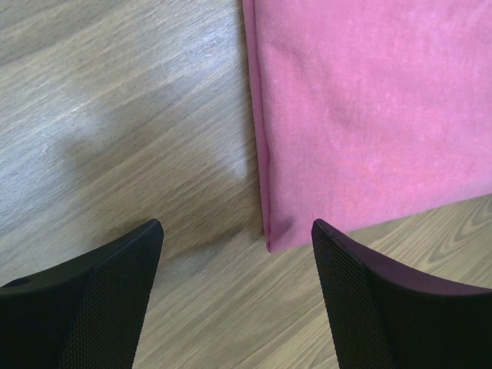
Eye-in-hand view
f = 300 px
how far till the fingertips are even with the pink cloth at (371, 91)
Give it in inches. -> 2.5
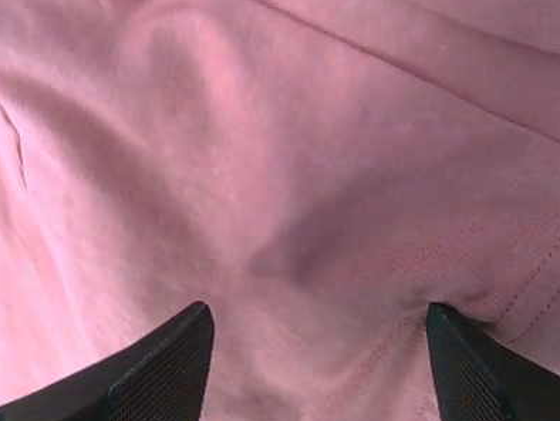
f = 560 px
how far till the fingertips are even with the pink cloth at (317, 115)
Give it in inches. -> 1.2
